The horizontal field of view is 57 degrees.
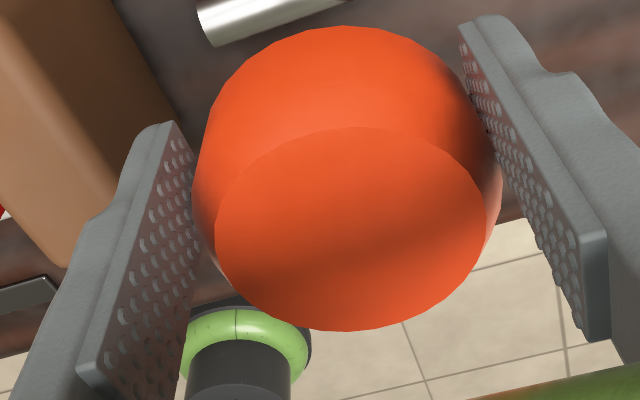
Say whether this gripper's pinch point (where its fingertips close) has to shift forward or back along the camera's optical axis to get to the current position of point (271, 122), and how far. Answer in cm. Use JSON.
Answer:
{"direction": "back", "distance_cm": 3.6}

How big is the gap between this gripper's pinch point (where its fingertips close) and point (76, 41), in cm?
11.3

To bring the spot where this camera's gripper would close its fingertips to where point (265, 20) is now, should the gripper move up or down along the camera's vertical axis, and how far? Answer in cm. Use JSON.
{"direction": "up", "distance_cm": 4.9}

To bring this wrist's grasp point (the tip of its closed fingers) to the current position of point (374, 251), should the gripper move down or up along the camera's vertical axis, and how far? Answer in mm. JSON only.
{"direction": "down", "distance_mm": 35}

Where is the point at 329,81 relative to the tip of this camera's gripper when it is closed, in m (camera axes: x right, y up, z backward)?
(0.001, -0.003, 0.036)

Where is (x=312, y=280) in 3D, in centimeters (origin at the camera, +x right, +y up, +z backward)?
(-0.2, -1.8, -12.7)

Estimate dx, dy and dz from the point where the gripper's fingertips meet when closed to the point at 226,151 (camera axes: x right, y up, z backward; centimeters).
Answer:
(-1.9, -1.5, 3.2)

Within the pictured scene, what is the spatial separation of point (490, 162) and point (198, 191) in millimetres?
60

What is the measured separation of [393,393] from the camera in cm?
173.3

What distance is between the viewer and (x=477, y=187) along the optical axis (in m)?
0.11

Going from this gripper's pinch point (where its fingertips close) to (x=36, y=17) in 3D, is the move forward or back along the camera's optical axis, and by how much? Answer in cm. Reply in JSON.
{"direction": "forward", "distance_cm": 4.4}

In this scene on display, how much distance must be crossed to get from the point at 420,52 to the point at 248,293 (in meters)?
0.06

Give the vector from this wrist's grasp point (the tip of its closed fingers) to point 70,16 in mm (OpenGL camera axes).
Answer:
(-90, 41, -66)

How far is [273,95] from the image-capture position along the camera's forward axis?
0.11m

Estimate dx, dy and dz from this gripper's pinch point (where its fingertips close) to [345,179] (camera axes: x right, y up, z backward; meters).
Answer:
(0.004, -0.021, 0.033)

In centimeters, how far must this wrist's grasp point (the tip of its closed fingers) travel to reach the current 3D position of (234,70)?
14.3

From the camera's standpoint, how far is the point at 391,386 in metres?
1.71

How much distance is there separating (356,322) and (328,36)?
0.212 feet

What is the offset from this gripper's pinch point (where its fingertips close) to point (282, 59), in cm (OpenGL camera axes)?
(-0.8, 0.4, 2.6)

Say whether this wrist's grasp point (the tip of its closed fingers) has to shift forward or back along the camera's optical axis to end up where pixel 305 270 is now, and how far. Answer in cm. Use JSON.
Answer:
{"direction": "back", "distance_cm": 1.9}
